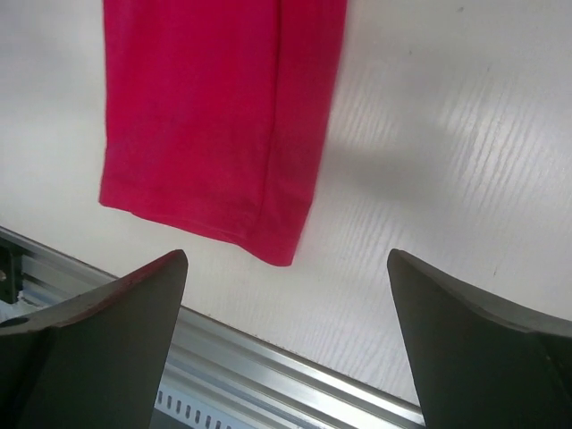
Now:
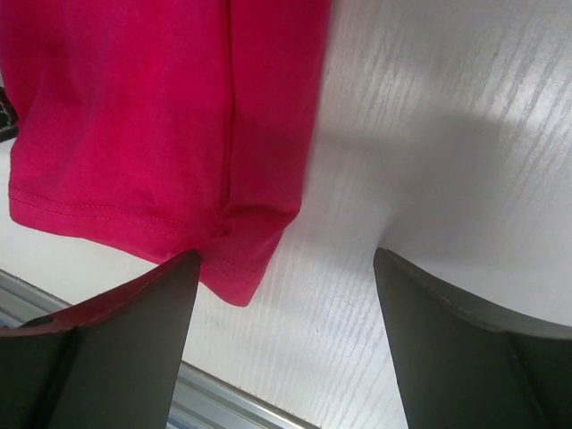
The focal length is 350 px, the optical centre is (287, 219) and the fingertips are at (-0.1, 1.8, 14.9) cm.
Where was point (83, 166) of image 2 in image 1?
[164, 163]
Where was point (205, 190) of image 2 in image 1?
[250, 182]
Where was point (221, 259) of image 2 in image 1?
[262, 232]
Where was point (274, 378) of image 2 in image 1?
[292, 328]
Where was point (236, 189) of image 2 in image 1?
[270, 179]
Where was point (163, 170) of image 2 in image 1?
[220, 166]
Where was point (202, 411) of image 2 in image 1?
[210, 355]
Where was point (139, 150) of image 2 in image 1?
[204, 153]
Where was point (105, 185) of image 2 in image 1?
[178, 176]
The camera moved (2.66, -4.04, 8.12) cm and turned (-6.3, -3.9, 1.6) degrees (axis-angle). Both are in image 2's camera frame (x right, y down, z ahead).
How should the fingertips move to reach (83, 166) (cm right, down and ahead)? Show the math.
In image 1: (164, 163)
Lens distortion: small
With the camera's turn undone = (164, 163) rotated by (6.3, 3.9, -1.6) degrees = (186, 127)
Shift in x = 186 - 83 = 103 px
Pixels from centre = 186 - 287 = -101 px
Depth = (focal length · move right - pixels from centre · move ahead) / shift = (350 · 2.66 - (-101) · 8.12) / 103 = (931 - (-820.12)) / 103 = 1751.12 / 103 = 17.0 cm
Right of the camera = (x - centre x) · depth / focal length = (83 - 287) · 17.0 / 350 = -9.9 cm
Down from the camera = (y - centre y) · depth / focal length = (166 - 219) · 17.0 / 350 = -2.6 cm
From the fingertips = (right, down, depth) - fingertips = (-9.9, -2.6, 17.0) - (-0.1, 1.8, 14.9) = (-9.8, -4.4, 2.1) cm
If I closed now, would that point be between the fingertips? no
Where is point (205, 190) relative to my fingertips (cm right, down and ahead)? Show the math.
In image 1: (250, 182)
Lens distortion: small
With the camera's turn undone = (250, 182) rotated by (6.3, 3.9, -1.6) degrees = (272, 143)
Shift in x = 272 - 205 = 67 px
Pixels from centre = 272 - 287 = -15 px
Depth = (focal length · move right - pixels from centre · move ahead) / shift = (350 · 2.66 - (-15) · 8.12) / 67 = (931 - (-121.8)) / 67 = 1052.8 / 67 = 15.7 cm
Right of the camera = (x - centre x) · depth / focal length = (205 - 287) · 15.7 / 350 = -3.7 cm
Down from the camera = (y - centre y) · depth / focal length = (190 - 219) · 15.7 / 350 = -1.3 cm
From the fingertips = (right, down, depth) - fingertips = (-3.7, -1.3, 15.7) - (-0.1, 1.8, 14.9) = (-3.6, -3.1, 0.8) cm
If I closed now, would that point be between the fingertips? no
